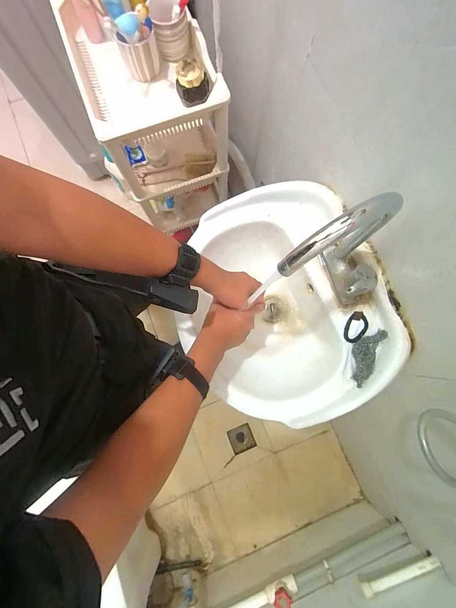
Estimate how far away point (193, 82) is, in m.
0.572
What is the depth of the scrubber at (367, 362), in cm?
51.3
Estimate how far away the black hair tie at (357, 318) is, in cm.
53.5
